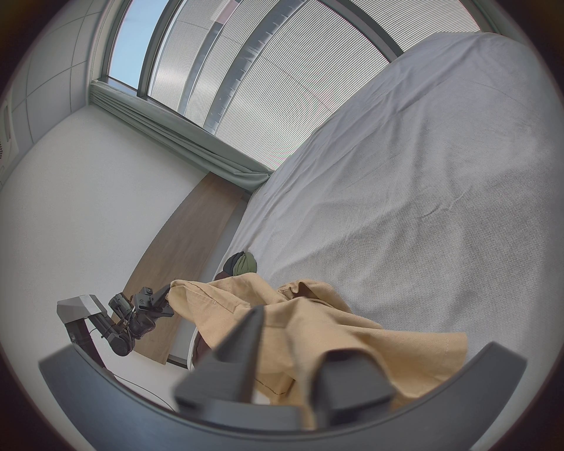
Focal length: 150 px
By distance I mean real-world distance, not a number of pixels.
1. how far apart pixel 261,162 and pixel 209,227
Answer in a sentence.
A straight line from pixel 261,162 to pixel 209,227 would be 28.0 in long.
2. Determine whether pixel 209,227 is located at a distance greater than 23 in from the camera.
Yes.
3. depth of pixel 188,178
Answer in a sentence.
In this image, the depth of pixel 188,178 is roughly 47.2 in.
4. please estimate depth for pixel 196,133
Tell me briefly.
Along the camera's viewing axis, pixel 196,133 is 40.4 in out.
